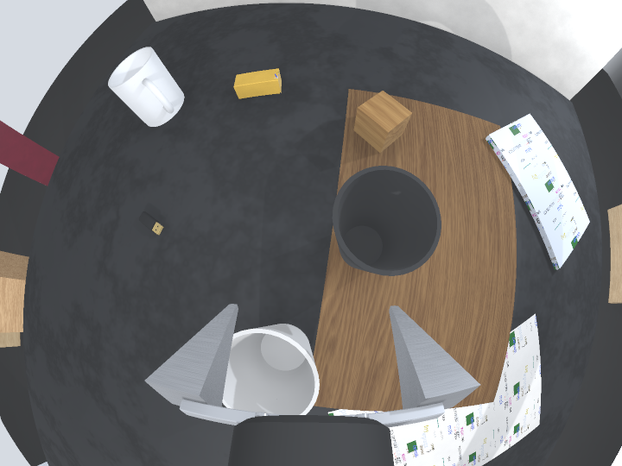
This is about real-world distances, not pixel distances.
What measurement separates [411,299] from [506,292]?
136 millimetres

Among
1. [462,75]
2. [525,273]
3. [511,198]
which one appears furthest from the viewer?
[462,75]

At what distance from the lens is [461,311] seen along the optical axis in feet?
0.751

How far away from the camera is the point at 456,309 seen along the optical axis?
0.755 feet

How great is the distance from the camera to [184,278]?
25.5 cm

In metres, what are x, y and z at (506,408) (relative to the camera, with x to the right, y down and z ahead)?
(0.266, 0.239, 0.193)

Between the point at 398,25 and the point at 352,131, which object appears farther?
the point at 398,25

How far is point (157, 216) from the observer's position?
27.4 centimetres

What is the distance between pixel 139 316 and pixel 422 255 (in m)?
0.323

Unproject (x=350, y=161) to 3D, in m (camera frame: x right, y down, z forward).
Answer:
(0.045, -0.082, 0.272)

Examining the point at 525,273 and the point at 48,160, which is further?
the point at 48,160

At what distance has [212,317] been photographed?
0.245m

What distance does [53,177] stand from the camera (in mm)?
317

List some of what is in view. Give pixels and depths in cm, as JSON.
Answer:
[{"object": "book", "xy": [542, 185], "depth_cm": 24.1}, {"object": "box", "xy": [257, 84], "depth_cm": 27.8}, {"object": "mug", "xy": [140, 93], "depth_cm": 23.4}, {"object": "cup", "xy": [386, 221], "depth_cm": 21.5}, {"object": "cube", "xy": [381, 121], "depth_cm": 23.2}]

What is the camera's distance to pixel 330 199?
0.866ft

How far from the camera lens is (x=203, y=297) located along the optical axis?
0.820ft

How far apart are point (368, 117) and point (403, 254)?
0.496 ft

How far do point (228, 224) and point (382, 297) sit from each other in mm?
185
